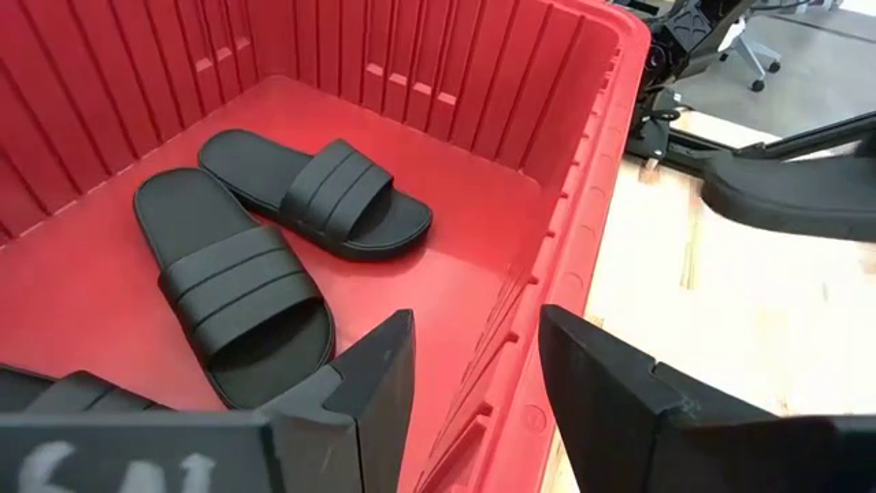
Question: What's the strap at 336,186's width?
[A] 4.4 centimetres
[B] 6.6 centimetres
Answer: [B]

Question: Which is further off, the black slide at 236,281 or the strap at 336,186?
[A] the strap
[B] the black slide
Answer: [A]

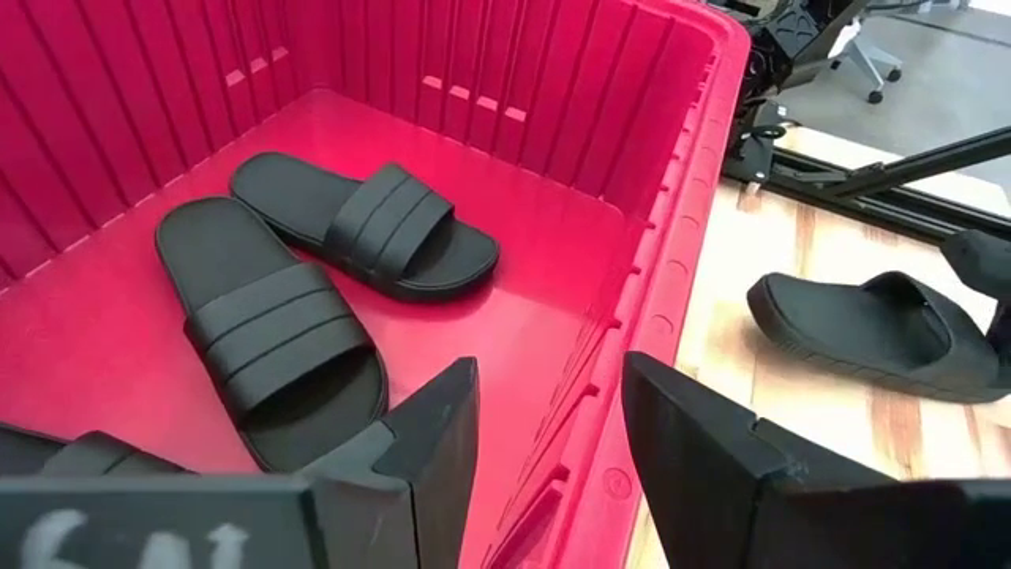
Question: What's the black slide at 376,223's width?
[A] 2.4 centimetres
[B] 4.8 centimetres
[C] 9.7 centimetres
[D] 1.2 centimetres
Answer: [C]

